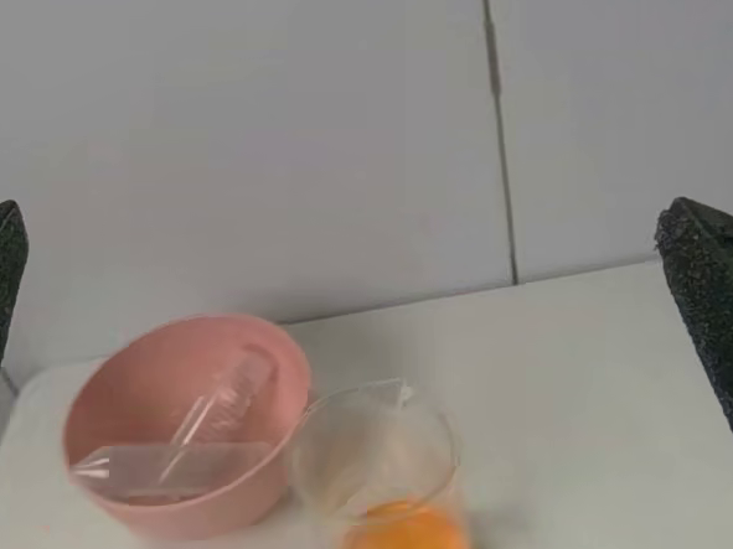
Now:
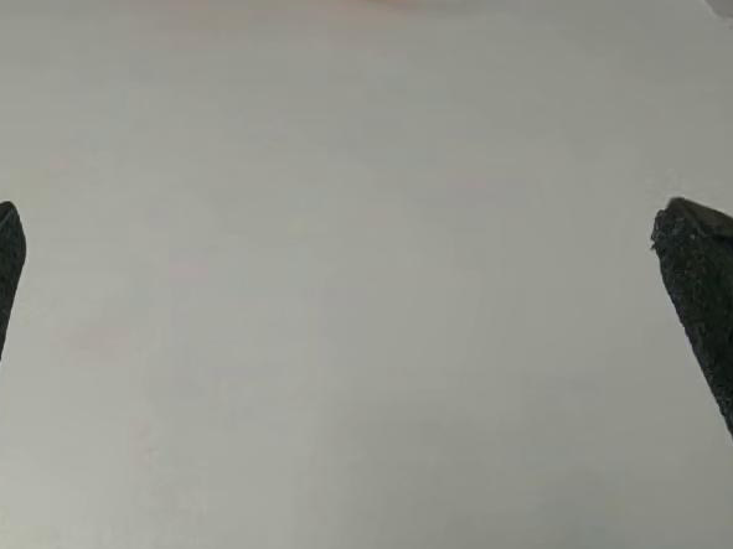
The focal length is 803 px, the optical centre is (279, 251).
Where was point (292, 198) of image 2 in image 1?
out of view
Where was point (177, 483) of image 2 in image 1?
out of view
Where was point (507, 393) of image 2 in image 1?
out of view
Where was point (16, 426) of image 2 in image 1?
out of view
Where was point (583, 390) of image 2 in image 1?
out of view
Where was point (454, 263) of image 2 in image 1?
out of view
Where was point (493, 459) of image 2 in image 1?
out of view
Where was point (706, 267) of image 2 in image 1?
on the gripper
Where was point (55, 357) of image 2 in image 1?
out of view
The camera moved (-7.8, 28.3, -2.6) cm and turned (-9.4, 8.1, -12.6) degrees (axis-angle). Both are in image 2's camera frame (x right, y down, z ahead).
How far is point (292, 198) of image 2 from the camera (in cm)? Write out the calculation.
Same point in image 1: out of view, so can't triangulate
Estimated depth ≈ 32.7 cm
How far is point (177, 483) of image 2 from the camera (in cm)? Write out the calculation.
Same point in image 1: out of view, so can't triangulate
Estimated depth ≈ 23.4 cm
